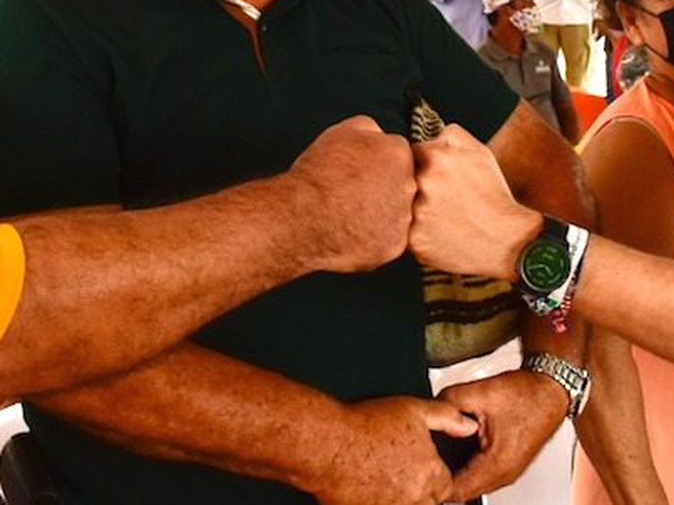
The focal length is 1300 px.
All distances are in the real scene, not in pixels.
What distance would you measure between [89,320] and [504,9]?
197 inches

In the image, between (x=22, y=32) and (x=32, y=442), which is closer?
(x=22, y=32)

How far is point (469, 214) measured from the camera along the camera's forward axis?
151 cm

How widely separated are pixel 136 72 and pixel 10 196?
8.0 inches

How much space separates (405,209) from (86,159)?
1.15 feet

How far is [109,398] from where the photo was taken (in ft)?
4.52

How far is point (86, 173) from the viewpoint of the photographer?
1416mm

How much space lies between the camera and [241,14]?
63.1 inches

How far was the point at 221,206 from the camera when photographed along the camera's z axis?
4.05ft

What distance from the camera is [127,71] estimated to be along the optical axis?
1.48m

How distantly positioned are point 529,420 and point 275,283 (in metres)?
0.51

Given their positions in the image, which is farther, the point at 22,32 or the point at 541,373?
the point at 541,373

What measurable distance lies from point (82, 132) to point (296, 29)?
1.13 feet

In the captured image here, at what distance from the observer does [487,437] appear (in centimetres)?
161

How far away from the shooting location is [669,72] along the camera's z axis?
7.15 ft

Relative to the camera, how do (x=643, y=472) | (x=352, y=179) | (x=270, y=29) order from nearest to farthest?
1. (x=352, y=179)
2. (x=270, y=29)
3. (x=643, y=472)

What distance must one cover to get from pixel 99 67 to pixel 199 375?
0.37 meters

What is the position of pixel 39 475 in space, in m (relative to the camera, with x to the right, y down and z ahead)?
(-0.37, 0.27, 1.64)

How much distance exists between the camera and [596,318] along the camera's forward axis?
5.23 feet

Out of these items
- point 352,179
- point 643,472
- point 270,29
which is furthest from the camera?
point 643,472

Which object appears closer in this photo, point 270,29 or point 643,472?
point 270,29

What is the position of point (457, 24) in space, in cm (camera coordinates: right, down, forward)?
(78, -147, 832)

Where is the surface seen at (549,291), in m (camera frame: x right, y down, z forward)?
(0.25, 0.05, 1.55)
